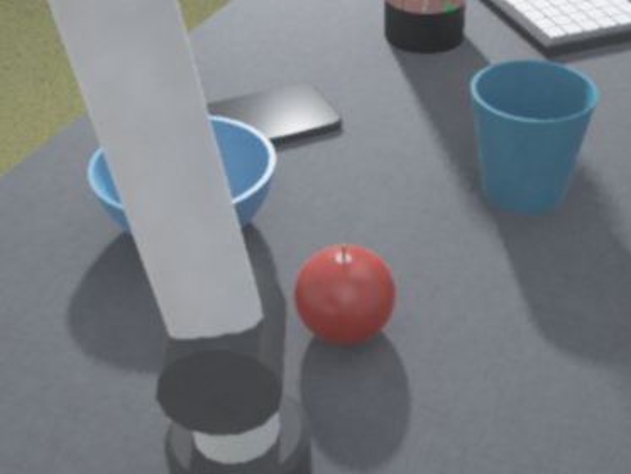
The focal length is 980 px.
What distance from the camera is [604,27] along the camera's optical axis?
0.901 metres

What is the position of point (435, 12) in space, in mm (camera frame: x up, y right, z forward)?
(201, 108, 876)

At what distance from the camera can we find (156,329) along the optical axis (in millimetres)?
621

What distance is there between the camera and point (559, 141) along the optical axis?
2.133 feet

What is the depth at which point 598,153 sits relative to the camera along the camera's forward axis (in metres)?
0.759

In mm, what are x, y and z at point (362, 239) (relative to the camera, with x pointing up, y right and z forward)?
(-2, 33, 683)

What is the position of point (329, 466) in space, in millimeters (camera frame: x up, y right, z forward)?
(-123, 7, 526)

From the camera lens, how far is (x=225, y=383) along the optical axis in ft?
1.447

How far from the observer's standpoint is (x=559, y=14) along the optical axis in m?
0.922

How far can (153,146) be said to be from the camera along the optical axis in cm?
37.7

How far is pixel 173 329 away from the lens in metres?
0.442

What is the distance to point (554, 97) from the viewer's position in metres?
0.709
